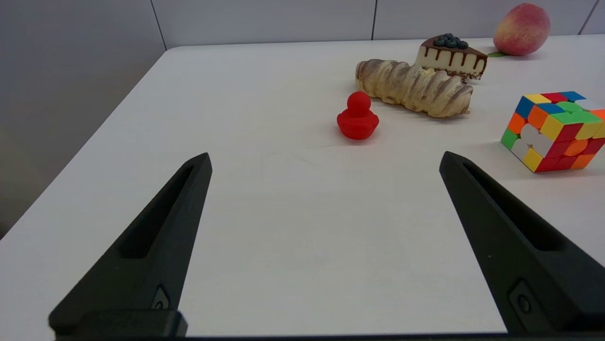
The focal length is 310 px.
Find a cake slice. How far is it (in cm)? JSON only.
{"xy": [446, 53], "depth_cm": 42.9}
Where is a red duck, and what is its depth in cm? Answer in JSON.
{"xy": [358, 120], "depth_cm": 33.0}
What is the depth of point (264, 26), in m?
0.567
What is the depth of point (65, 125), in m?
0.677
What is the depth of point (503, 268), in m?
0.084
